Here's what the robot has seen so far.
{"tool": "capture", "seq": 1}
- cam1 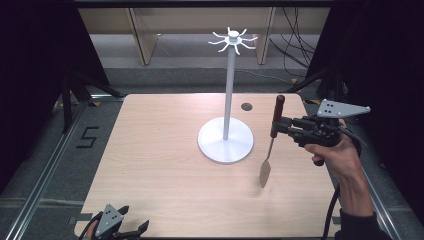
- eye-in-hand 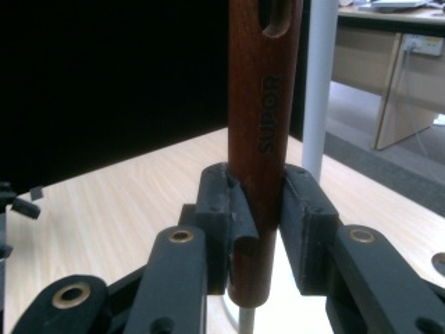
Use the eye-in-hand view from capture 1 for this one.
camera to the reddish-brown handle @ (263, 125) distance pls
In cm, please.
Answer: 8.3 centimetres
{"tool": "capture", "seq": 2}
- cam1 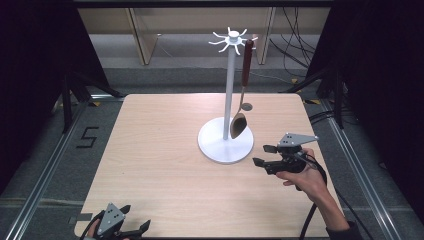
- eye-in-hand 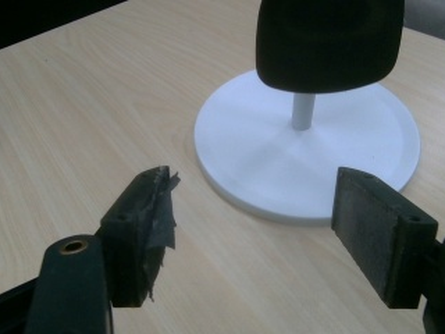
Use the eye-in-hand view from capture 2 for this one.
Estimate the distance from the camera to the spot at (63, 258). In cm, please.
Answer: 6.2 centimetres
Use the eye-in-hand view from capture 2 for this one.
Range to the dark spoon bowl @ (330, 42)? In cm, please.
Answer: 16.2 centimetres
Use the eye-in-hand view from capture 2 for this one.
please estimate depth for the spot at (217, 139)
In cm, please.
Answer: 28.5 centimetres
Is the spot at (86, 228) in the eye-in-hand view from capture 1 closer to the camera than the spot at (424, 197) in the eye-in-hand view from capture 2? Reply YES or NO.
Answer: NO
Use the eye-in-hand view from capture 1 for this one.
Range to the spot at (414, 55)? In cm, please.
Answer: 156.6 centimetres
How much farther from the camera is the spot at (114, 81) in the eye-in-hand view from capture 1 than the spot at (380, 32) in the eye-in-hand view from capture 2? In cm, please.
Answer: 69.6 centimetres
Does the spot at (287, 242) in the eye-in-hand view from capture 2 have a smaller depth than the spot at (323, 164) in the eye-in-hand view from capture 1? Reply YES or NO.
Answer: YES
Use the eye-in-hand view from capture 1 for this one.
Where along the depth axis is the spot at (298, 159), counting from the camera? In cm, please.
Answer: 63.0 centimetres
